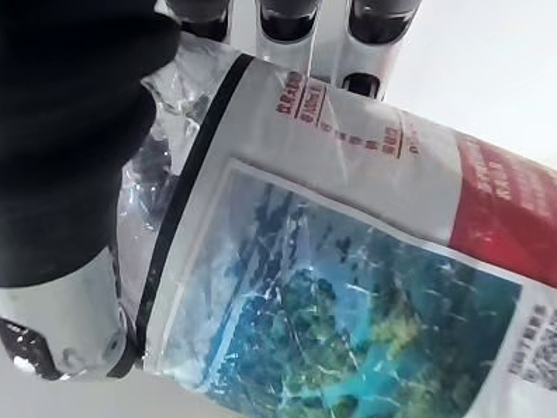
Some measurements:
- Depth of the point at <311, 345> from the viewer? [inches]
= 3.3
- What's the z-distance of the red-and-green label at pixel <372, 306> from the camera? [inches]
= 3.3
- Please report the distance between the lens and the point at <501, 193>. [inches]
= 3.7
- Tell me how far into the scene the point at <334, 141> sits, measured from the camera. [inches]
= 3.6
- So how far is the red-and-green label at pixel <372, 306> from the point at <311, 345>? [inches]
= 0.5
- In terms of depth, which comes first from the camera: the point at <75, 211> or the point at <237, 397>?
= point at <75, 211>
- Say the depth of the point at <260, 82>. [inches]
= 3.7
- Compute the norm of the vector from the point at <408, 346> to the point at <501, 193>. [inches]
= 1.5
